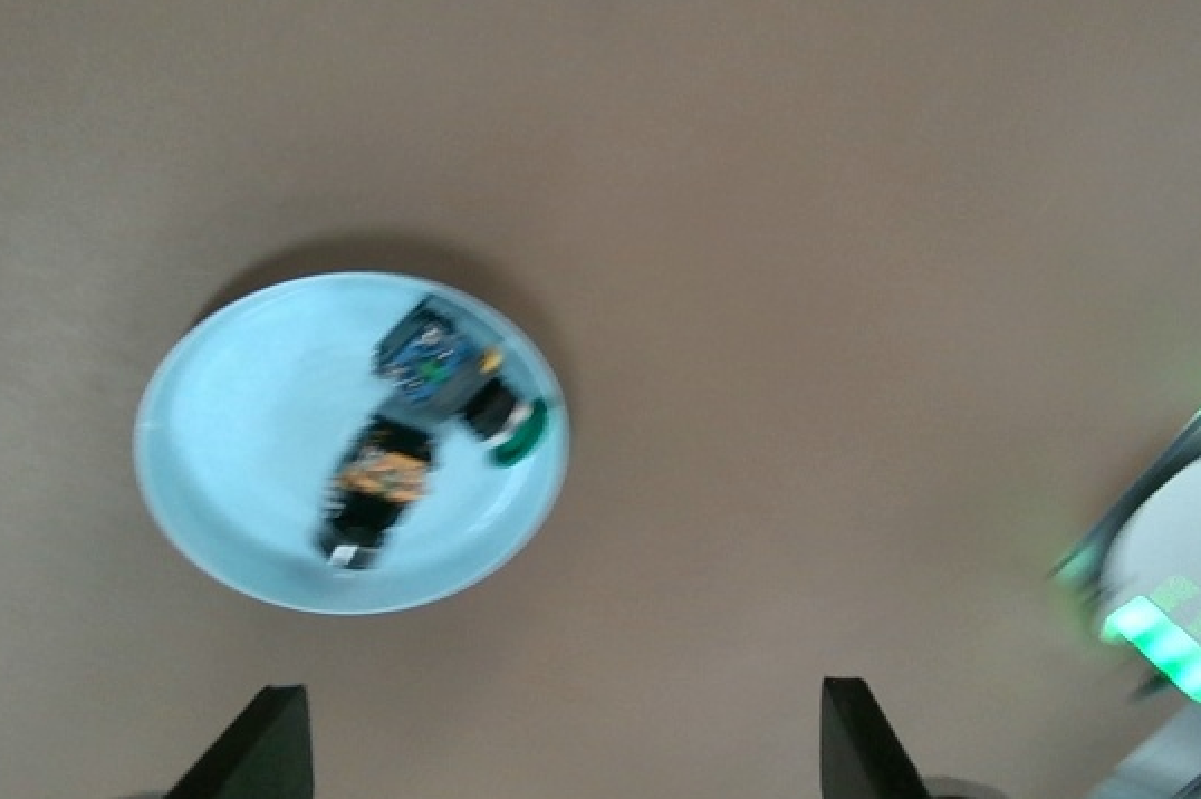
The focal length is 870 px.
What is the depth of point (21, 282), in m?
0.342
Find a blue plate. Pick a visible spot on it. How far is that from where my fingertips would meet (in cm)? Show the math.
Where the fingertips would meet: at (571, 698), depth ≈ 16.4 cm
Blue plate: at (253, 411), depth ≈ 38.9 cm
Forward = object depth − fingertip depth = 38.9 − 16.4 = 22.5 cm
Right of the fingertips ≈ -15.7 cm
Down from the fingertips ≈ -4.4 cm
Distance = √(forward² + right² + down²) = √(22.5² + (-15.7)² + (-4.4)²) = 27.8 cm
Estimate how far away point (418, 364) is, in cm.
36.5
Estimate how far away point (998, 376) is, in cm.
48.5
